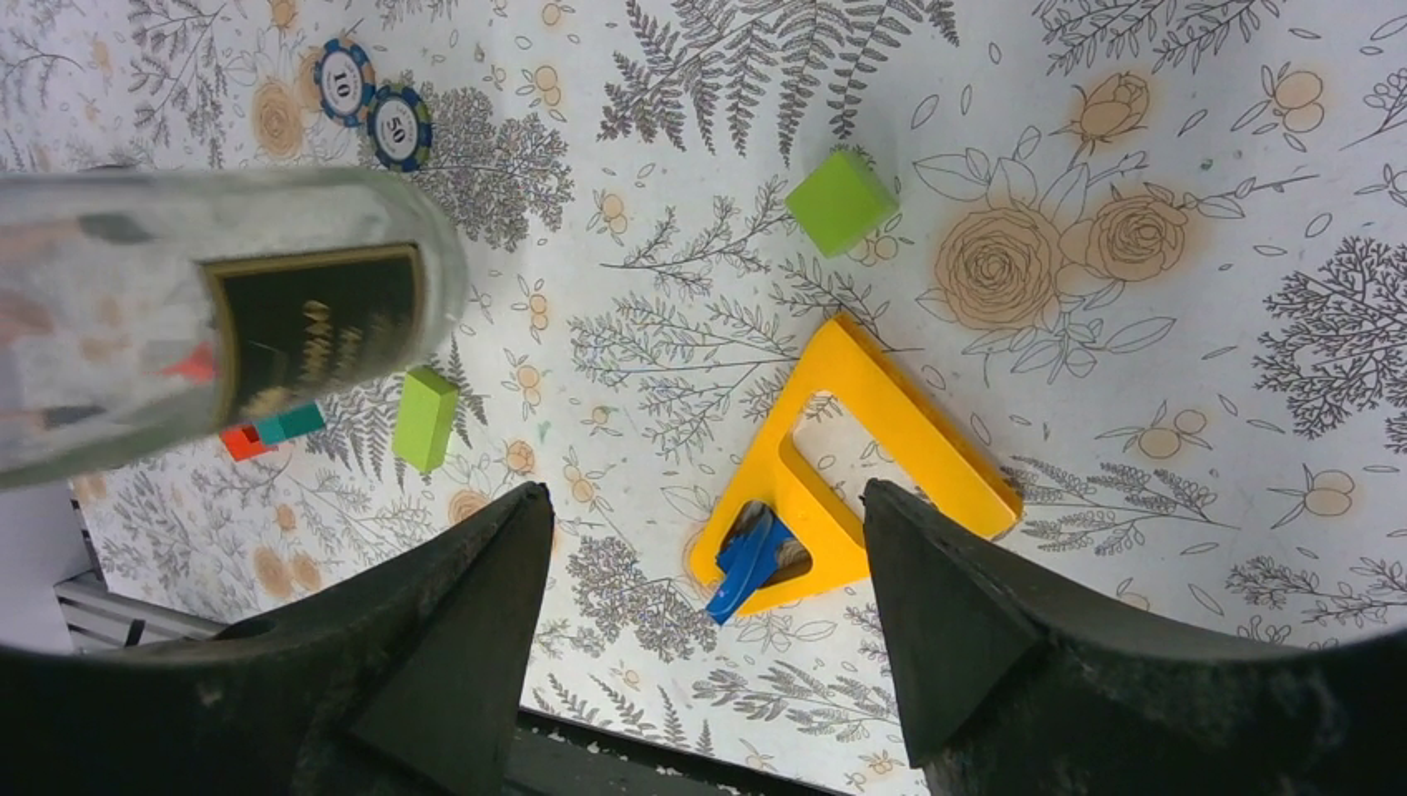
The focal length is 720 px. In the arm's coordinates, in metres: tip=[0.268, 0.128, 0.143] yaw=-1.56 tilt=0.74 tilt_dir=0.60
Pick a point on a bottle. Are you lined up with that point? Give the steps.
Bottle: at (218, 294)
Where the gripper would land if it went straight down: (866, 372)
Gap right in the picture: about -0.155 m
Gap up in the picture: about 0.034 m
Picture right, in the arm's axes = (cos(yaw), sin(yaw)) = (cos(-1.56), sin(-1.56)) = (0.011, -1.000)
Picture up, in the arm's axes = (-sin(yaw), cos(yaw)) = (1.000, 0.011)
Move = gap right * picture right + gap up * picture up = -0.155 * (0.011, -1.000) + 0.034 * (1.000, 0.011) = (0.032, 0.155) m
New position = tip + move = (0.268, 0.128) + (0.032, 0.155) = (0.300, 0.283) m
Distance to move = sqrt(0.032^2 + 0.155^2) = 0.158 m
Lined up (within 0.02 m)? 0.158 >= 0.02, so no
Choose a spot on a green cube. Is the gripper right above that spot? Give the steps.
Green cube: at (842, 203)
Where the gripper would land if it went straight down: (866, 372)
Gap right in the picture: about -0.008 m
Gap up in the picture: about 0.058 m
Picture right, in the arm's axes = (cos(yaw), sin(yaw)) = (cos(-1.56), sin(-1.56)) = (0.011, -1.000)
Picture up, in the arm's axes = (-sin(yaw), cos(yaw)) = (1.000, 0.011)
Move = gap right * picture right + gap up * picture up = -0.008 * (0.011, -1.000) + 0.058 * (1.000, 0.011) = (0.058, 0.009) m
New position = tip + move = (0.268, 0.128) + (0.058, 0.009) = (0.326, 0.137) m
Distance to move = sqrt(0.058^2 + 0.009^2) = 0.059 m
Lined up (within 0.02 m)? 0.059 >= 0.02, so no
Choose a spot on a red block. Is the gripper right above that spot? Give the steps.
Red block: at (246, 446)
Where the gripper would land if it went straight down: (866, 372)
Gap right in the picture: about -0.367 m
Gap up in the picture: about -0.080 m
Picture right, in the arm's axes = (cos(yaw), sin(yaw)) = (cos(-1.56), sin(-1.56)) = (0.011, -1.000)
Picture up, in the arm's axes = (-sin(yaw), cos(yaw)) = (1.000, 0.011)
Move = gap right * picture right + gap up * picture up = -0.367 * (0.011, -1.000) + (-0.080) * (1.000, 0.011) = (-0.084, 0.366) m
New position = tip + move = (0.268, 0.128) + (-0.084, 0.366) = (0.184, 0.494) m
Distance to move = sqrt((-0.084)^2 + 0.366^2) = 0.376 m
Lined up (within 0.02 m)? 0.376 >= 0.02, so no
